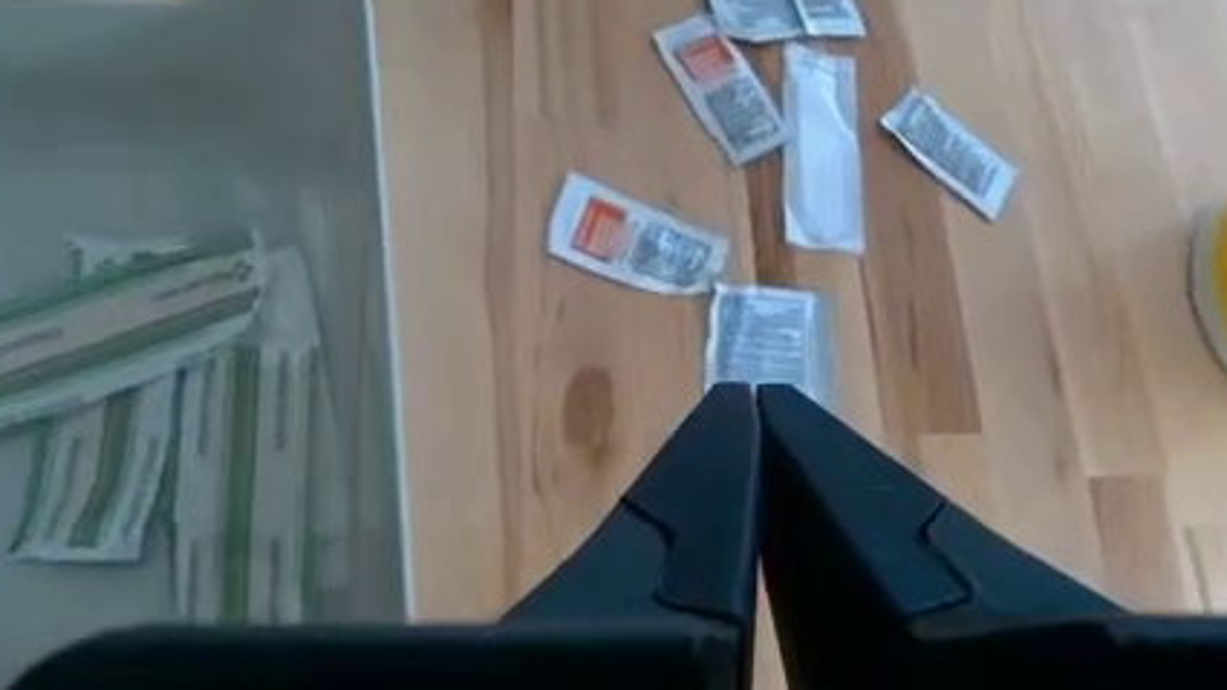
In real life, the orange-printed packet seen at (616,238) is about 0.061 metres long.
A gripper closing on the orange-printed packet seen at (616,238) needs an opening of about 0.029 metres.
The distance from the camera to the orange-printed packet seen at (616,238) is 0.329 metres.
